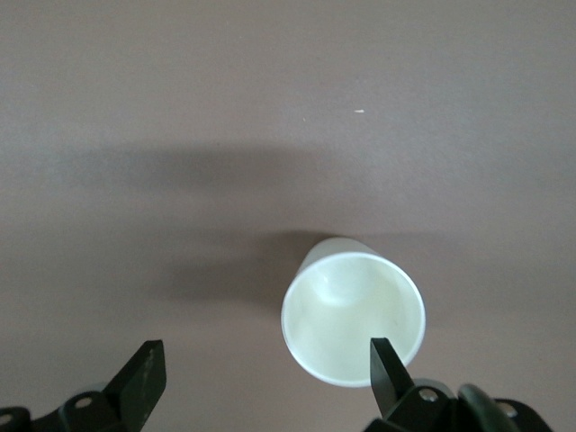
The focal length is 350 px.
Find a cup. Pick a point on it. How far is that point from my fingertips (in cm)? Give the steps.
Where the fingertips would meet: at (267, 344), depth ≈ 16.4 cm
Cup: at (348, 297), depth ≈ 26.5 cm
Forward = object depth - fingertip depth = 26.5 - 16.4 = 10.1 cm
Right of the fingertips ≈ 5.5 cm
Down from the fingertips ≈ 0.1 cm
Straight-line distance = √(forward² + right² + down²) = √(10.1² + 5.5² + 0.1²) = 11.5 cm
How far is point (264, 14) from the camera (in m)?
0.238
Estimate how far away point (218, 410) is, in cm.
29.1
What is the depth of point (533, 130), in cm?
24.1
